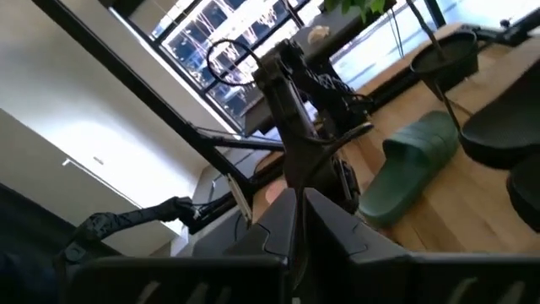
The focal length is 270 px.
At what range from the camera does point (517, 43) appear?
567 millimetres

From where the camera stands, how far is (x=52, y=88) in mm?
2900

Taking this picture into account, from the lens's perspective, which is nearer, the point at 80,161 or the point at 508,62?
the point at 508,62

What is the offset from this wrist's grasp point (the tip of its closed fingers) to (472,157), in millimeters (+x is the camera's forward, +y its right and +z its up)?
(152, 179, 14)

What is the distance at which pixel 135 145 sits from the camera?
3408 mm

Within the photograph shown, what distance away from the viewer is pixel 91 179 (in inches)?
110.53

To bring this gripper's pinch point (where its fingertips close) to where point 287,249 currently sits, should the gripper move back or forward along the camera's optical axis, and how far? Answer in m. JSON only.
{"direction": "back", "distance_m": 0.048}

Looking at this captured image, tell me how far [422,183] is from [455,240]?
112 mm

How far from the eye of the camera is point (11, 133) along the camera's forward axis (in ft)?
8.242

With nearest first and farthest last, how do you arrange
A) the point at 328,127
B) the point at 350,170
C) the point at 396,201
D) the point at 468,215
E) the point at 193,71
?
the point at 350,170, the point at 468,215, the point at 396,201, the point at 328,127, the point at 193,71

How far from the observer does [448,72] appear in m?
0.524

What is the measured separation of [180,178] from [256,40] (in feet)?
6.836

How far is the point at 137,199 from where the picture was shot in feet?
10.126

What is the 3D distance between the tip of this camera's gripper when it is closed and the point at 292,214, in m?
0.029

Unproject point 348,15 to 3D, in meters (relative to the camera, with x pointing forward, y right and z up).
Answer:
(1.010, 0.273, 0.510)

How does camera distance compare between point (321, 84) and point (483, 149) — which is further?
point (321, 84)

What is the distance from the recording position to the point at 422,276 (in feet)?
0.115

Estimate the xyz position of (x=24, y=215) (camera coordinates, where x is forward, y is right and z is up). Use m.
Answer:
(1.897, -1.761, -0.439)

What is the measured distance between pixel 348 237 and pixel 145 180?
3.611 meters

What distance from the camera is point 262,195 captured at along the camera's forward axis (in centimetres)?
83.7

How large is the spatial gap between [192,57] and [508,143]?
3.806 m

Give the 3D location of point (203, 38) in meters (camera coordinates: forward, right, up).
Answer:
(3.458, -0.908, 1.455)

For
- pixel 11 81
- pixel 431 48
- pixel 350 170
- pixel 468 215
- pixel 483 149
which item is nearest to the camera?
pixel 483 149

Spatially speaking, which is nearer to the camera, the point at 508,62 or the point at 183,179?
the point at 508,62

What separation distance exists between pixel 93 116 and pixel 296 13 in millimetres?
2669

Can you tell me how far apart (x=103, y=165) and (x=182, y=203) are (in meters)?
2.573

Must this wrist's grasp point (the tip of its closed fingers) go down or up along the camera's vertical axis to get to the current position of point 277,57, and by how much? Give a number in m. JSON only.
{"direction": "up", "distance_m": 0.164}
